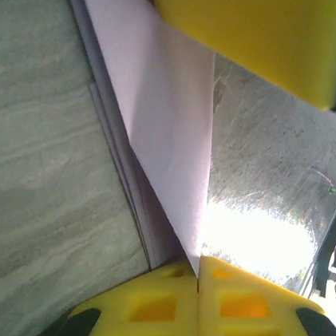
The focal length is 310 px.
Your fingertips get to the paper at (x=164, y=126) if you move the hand 8 millimeters left, 47 millimeters up and 0 millimeters forward.
